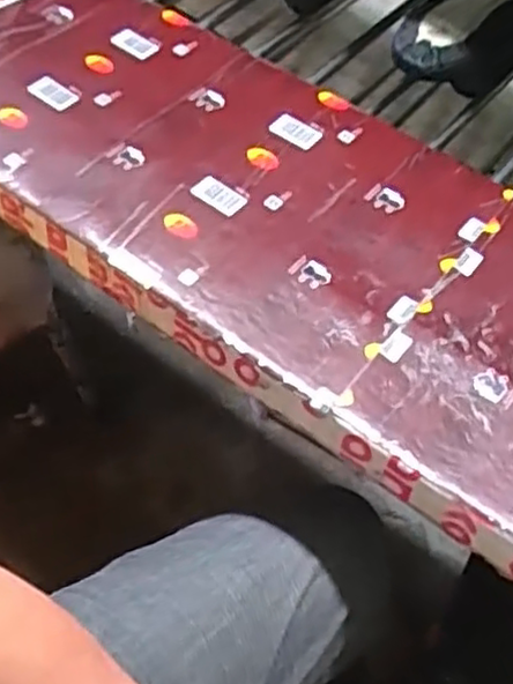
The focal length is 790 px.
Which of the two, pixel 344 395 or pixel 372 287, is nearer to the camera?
pixel 344 395

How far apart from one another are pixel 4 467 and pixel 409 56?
36.26 inches

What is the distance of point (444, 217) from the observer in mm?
583

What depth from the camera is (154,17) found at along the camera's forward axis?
0.726 m

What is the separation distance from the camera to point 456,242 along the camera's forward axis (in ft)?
1.860

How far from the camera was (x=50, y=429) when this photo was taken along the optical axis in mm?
1246

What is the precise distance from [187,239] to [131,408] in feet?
2.434

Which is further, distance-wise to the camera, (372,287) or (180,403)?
(180,403)

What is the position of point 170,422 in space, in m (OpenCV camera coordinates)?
(-0.138, 0.129, 1.271)

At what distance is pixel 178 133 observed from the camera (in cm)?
63.4

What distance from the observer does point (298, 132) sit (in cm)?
63.5

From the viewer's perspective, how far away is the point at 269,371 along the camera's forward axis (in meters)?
0.503

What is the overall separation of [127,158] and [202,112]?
84 millimetres

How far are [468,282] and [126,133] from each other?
0.952ft

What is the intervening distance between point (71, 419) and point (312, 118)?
2.508 ft

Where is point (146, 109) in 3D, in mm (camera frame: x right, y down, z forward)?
(-90, -190, 651)

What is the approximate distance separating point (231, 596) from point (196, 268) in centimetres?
22.4

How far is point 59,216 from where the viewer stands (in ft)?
1.923

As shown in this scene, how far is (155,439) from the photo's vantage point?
50.17 inches

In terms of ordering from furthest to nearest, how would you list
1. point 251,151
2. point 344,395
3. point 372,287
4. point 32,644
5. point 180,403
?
point 180,403
point 251,151
point 372,287
point 344,395
point 32,644

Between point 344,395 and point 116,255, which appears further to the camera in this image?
point 116,255

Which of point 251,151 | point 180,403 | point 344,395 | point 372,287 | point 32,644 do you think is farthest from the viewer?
point 180,403

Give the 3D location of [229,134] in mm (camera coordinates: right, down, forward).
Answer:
(-21, -164, 629)
